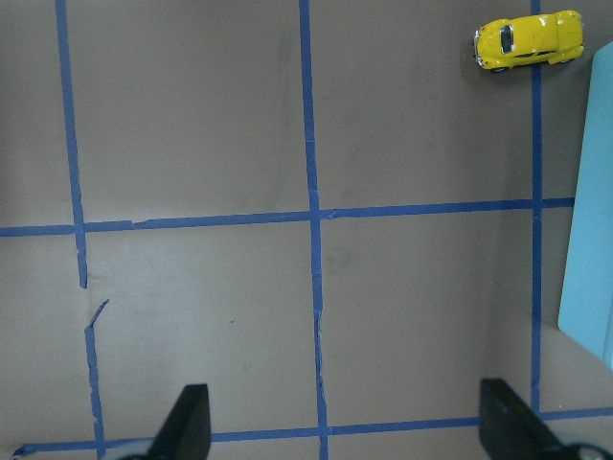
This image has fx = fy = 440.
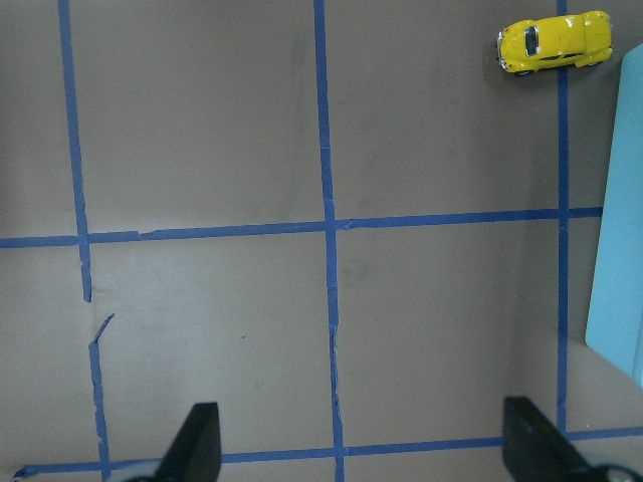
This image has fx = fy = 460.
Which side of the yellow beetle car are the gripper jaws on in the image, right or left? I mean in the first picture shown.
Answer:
Left
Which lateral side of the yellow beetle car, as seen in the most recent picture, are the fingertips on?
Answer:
Left
